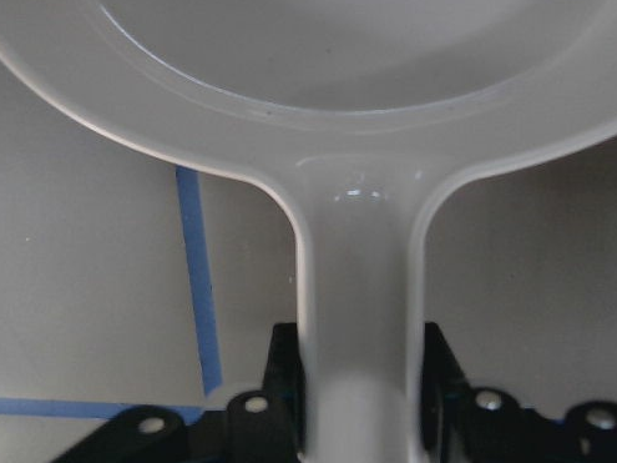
Taking depth into account, the spot at pixel (441, 375) and the spot at pixel (138, 105) are 10.1 cm apart.
The spot at pixel (441, 375) is at a depth of 12.3 cm.
Measured from the camera, the spot at pixel (138, 105) is 15.2 cm away.
The photo places the spot at pixel (511, 350) at a depth of 24.2 cm.
Checking the spot at pixel (187, 261) against the spot at pixel (308, 69), the one with less depth is the spot at pixel (308, 69).
The estimated depth of the spot at pixel (15, 297) from the camera is 26.5 cm.
The estimated depth of the spot at pixel (6, 147) from the camera is 24.6 cm.
